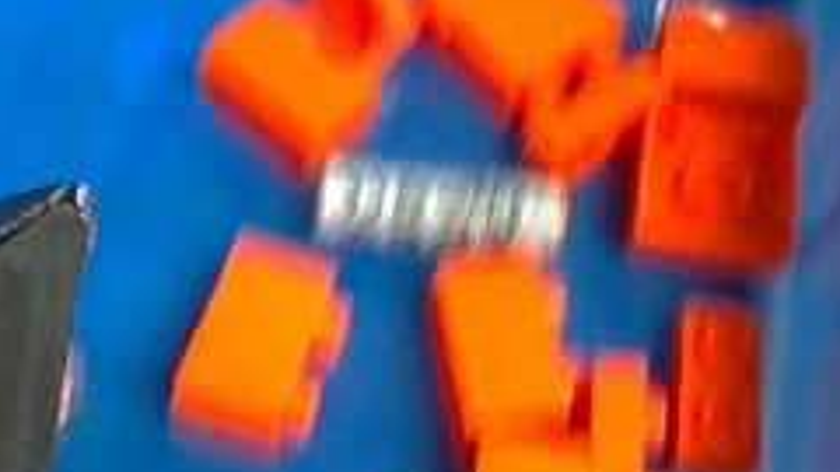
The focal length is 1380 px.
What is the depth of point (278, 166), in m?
0.26
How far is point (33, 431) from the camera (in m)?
0.09
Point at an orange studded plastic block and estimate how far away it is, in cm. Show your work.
Location: (271, 333)
Endpoints: (225, 440), (311, 252)
Apparent span = sqrt((311 - 225)**2 + (440 - 252)**2) = 207 px
Actual span ~ 3.4 cm
Depth = focal length * actual span / apparent span = 1380 * 3.4 / 207 = 22.7 cm
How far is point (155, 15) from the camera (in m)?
0.27
